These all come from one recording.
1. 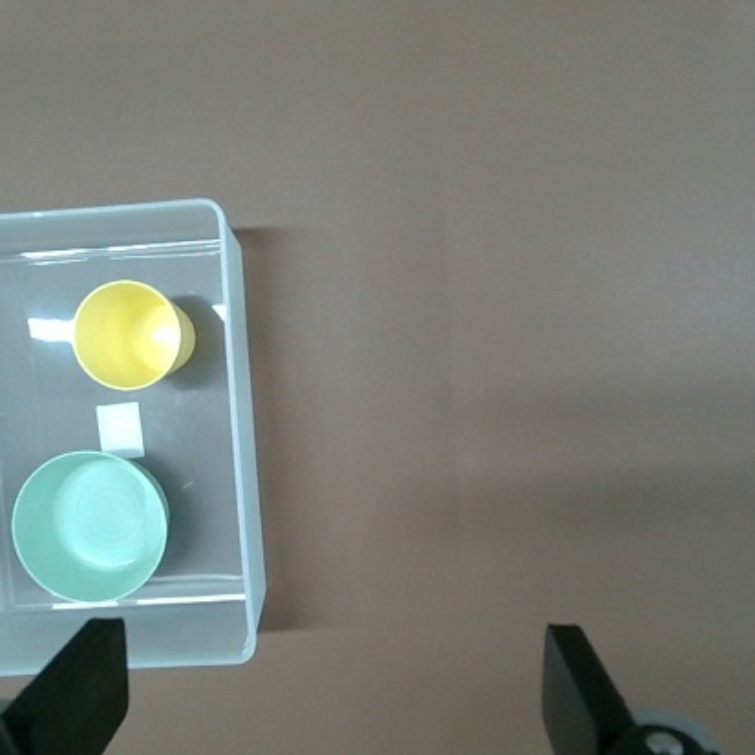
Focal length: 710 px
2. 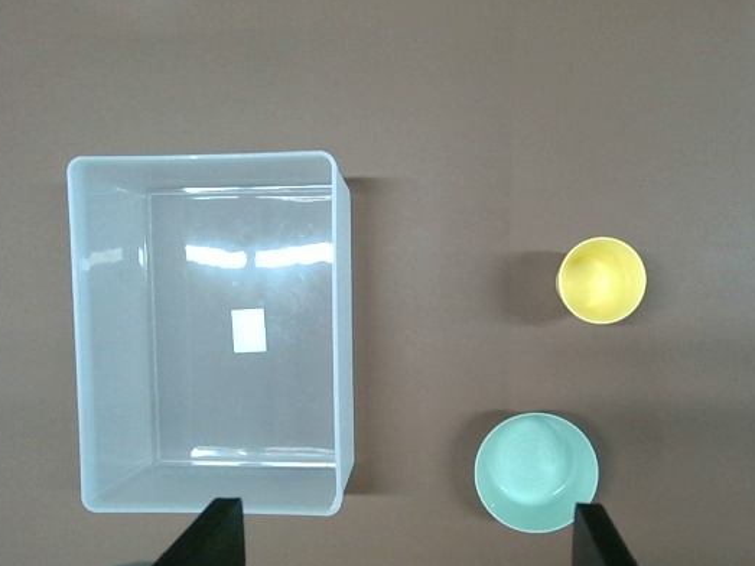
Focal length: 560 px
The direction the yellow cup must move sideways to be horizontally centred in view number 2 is left.
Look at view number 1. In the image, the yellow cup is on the left.
